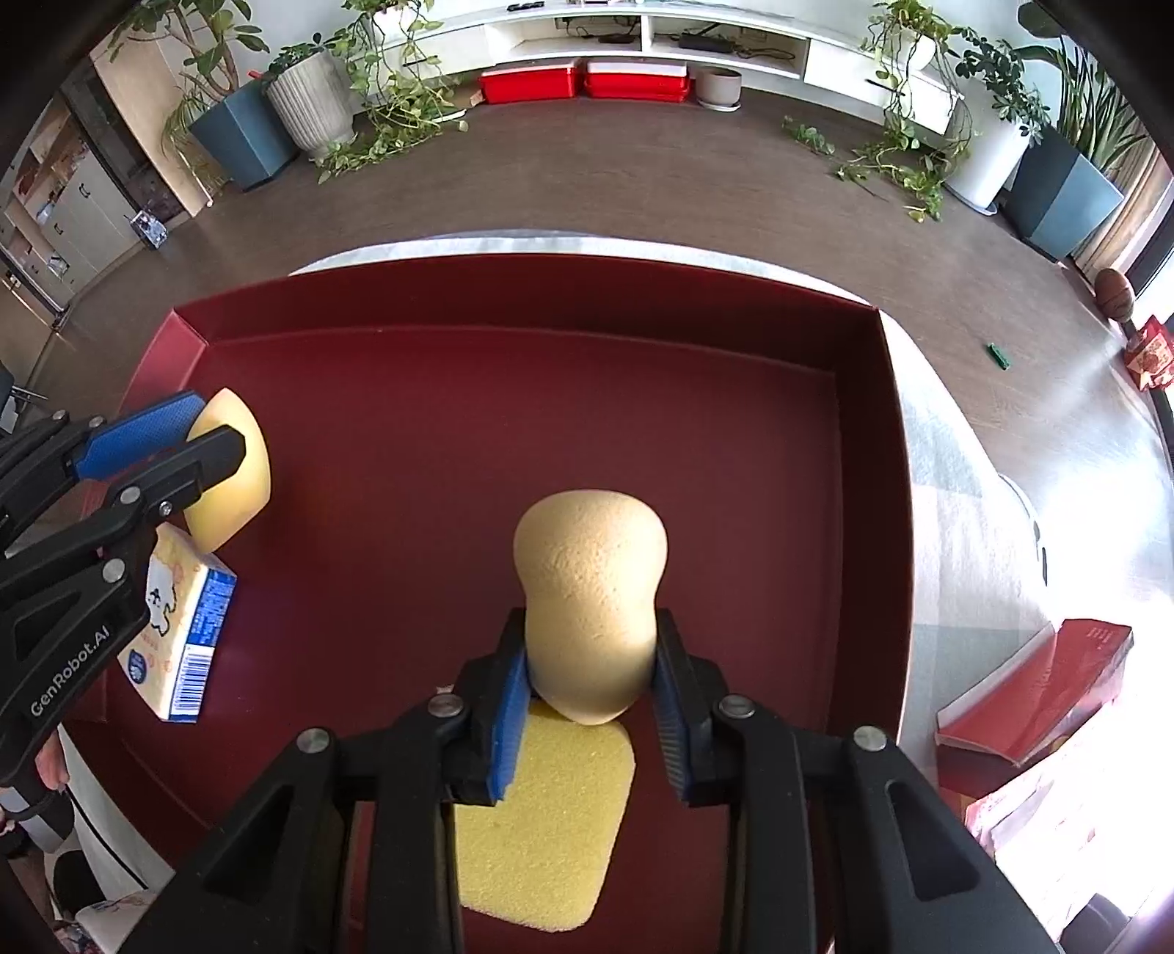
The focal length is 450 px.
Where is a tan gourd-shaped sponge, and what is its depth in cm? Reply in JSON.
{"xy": [591, 573], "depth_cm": 9.9}
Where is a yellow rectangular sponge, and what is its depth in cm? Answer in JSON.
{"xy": [544, 823], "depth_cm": 9.3}
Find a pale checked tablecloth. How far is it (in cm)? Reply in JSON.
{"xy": [954, 470], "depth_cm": 14.0}
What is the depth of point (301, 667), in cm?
13.3
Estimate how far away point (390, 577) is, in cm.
14.1
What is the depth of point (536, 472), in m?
0.15
